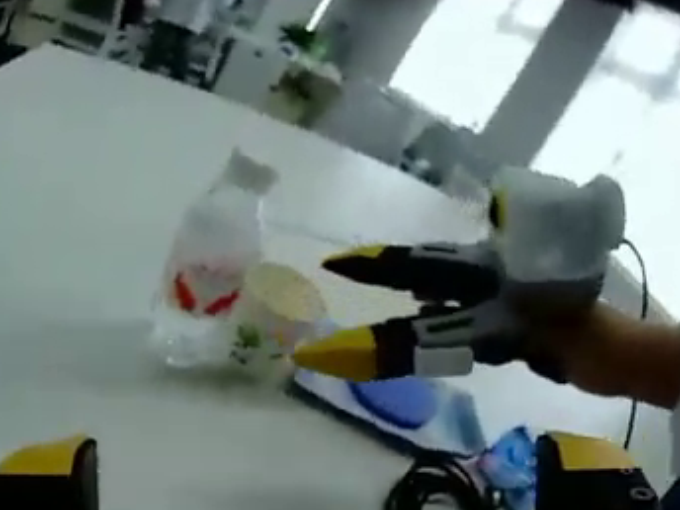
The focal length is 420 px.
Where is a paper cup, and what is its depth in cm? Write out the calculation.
Pixel: (277, 311)
Edges: (236, 364), (300, 273)
Span in the image = √((300 - 236)² + (364 - 273)²) = 111 px
True span ≈ 9.1 cm
Distance = focal length · true span / span in the image = 420 · 9.1 / 111 = 34.4 cm
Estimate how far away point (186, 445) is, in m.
0.26
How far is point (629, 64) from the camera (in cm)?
196.4
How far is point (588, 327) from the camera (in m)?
0.20
